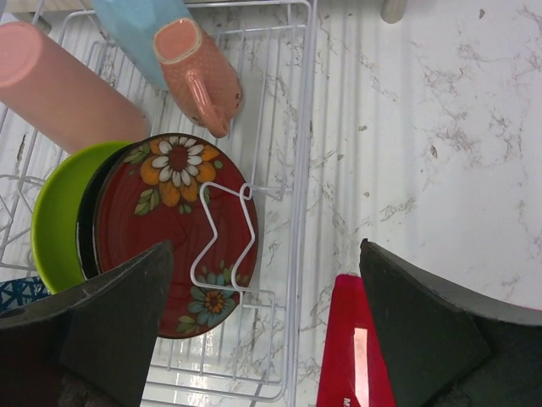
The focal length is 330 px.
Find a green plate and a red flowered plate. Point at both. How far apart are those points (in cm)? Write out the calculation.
Green plate: pixel (57, 203), depth: about 22.9 cm
Red flowered plate: pixel (149, 203), depth: about 24.7 cm
Difference in the image plane: about 5.9 cm
Depth difference = 24.7 - 22.9 = 1.8 cm
Total distance = sqrt(difference in the image plane^2 + depth difference^2) = sqrt(5.9^2 + 1.8^2) = 6.2 cm
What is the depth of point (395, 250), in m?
0.312
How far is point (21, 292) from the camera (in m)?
0.305
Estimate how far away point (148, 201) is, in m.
0.246
